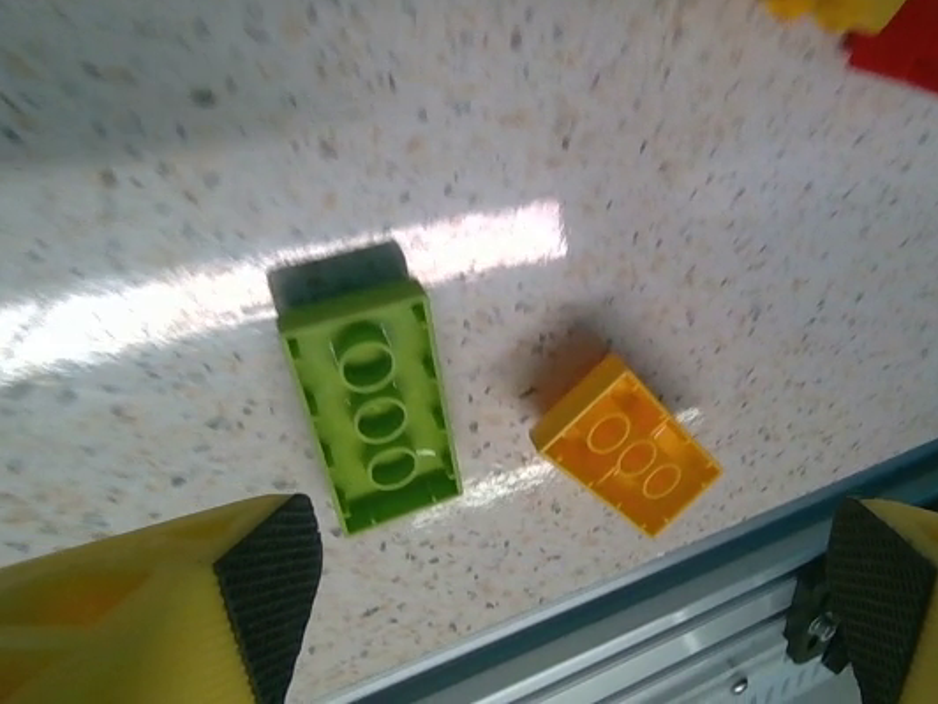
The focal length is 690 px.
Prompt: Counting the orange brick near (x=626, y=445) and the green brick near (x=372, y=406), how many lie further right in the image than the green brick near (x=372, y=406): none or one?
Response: One

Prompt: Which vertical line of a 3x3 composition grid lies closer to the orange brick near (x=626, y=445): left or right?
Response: Right

